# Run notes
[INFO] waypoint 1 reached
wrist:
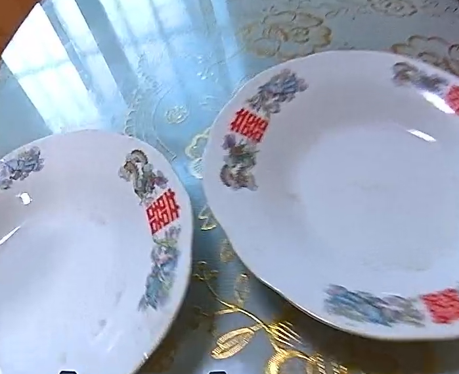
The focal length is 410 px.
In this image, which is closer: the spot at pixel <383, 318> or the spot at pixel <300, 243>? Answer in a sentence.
It's the spot at pixel <383, 318>.
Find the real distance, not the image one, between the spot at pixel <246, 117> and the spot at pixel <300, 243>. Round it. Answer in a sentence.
It's about 8 centimetres.
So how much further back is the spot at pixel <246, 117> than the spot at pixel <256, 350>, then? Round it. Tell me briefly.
Around 6 centimetres deeper.
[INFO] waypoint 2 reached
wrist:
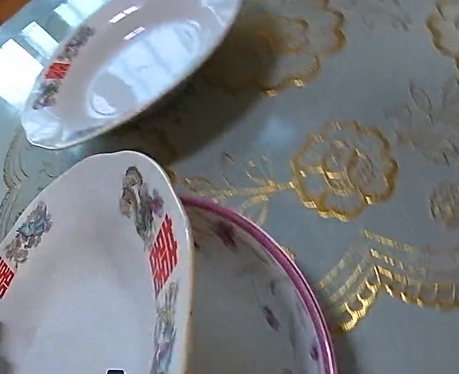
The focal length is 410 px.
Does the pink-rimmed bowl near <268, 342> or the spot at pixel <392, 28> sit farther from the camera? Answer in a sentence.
My answer is the spot at pixel <392, 28>.
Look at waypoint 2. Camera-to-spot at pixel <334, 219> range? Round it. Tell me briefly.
About 19 centimetres from the camera.
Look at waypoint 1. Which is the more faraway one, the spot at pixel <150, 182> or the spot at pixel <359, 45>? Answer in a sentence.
It would be the spot at pixel <359, 45>.
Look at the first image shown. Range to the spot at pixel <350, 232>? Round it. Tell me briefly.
Roughly 22 centimetres.
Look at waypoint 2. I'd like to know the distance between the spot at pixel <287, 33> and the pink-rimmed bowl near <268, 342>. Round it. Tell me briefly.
Approximately 21 centimetres.
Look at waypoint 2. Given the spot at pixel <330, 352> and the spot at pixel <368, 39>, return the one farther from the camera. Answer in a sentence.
It would be the spot at pixel <368, 39>.
